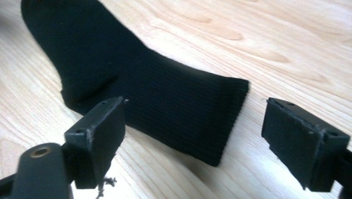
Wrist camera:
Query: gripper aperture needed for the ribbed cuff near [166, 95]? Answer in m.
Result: 0.101 metres.
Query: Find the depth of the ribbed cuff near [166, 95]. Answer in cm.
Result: 15.8 centimetres.
